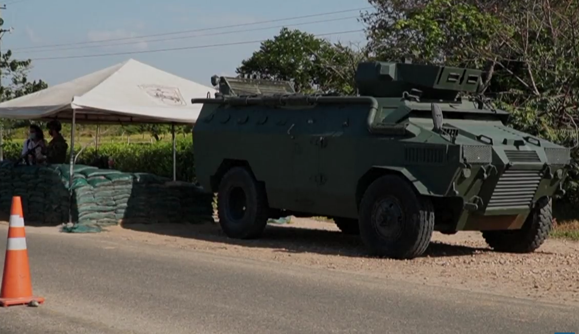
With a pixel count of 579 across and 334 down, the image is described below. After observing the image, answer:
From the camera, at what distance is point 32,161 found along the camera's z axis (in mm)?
18531

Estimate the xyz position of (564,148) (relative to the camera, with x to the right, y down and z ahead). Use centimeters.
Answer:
(368, -25, 1293)

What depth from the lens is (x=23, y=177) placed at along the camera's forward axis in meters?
17.6

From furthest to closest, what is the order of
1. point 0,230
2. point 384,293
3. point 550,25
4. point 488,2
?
point 488,2 > point 550,25 > point 0,230 > point 384,293

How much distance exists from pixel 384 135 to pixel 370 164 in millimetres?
433

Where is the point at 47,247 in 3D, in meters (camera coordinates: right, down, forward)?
(-3.32, 1.11, 13.28)

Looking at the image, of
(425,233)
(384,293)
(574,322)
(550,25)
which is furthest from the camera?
(550,25)

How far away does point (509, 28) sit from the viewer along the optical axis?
20844 mm

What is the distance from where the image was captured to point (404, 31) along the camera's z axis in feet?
78.1

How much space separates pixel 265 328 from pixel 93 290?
253cm

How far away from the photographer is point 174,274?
35.3 feet

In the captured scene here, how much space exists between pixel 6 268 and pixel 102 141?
40631mm

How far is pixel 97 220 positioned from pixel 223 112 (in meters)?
2.82

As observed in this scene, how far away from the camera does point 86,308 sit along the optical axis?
8688 millimetres

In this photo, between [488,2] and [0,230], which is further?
[488,2]

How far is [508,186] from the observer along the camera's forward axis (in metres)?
12.4

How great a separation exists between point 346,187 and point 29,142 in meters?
8.07

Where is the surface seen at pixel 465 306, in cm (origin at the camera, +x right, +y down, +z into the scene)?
(162, 128, 887)

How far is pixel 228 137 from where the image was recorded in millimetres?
15258

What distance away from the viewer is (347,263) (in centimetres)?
1215

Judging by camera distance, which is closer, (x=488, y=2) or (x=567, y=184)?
(x=567, y=184)

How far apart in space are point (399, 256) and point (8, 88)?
91.5 feet

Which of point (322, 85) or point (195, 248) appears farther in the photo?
point (322, 85)
